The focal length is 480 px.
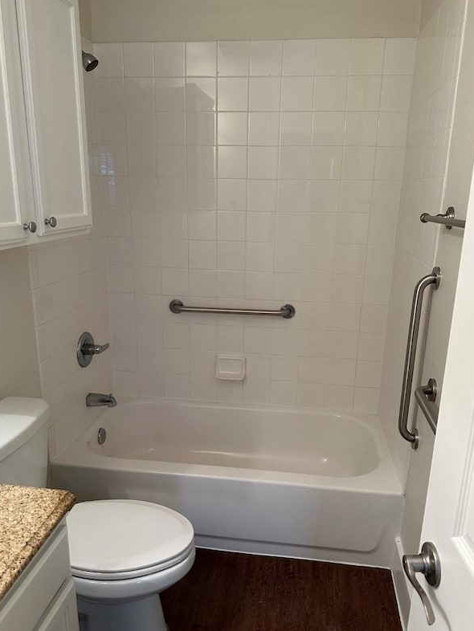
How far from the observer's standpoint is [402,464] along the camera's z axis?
6.31 ft

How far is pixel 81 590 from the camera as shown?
137 centimetres

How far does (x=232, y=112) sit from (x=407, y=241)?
3.20 feet

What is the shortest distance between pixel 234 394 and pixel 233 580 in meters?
0.93

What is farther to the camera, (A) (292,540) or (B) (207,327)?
(B) (207,327)

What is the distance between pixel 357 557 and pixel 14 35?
213 cm

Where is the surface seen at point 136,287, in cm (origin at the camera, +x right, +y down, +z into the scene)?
(-52, -14, 250)

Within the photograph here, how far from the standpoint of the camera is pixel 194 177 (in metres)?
2.32

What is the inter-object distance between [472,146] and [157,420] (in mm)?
1978

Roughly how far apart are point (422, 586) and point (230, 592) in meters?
1.23

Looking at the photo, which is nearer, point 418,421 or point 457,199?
point 457,199

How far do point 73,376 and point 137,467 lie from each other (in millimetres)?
504

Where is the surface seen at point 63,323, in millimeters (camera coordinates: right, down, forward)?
(-731, 36, 2040)

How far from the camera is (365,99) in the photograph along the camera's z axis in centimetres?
214

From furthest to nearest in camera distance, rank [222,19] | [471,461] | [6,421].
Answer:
[222,19], [6,421], [471,461]

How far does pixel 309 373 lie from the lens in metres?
2.49

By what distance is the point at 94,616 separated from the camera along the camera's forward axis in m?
1.58

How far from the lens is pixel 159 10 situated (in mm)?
2161

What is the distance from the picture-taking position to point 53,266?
6.38 ft

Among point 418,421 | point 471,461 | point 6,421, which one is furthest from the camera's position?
point 418,421

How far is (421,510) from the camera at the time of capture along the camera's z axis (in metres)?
1.60

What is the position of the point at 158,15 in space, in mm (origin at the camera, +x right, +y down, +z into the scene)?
(-347, -1331, 2169)

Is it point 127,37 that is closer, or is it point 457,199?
point 457,199
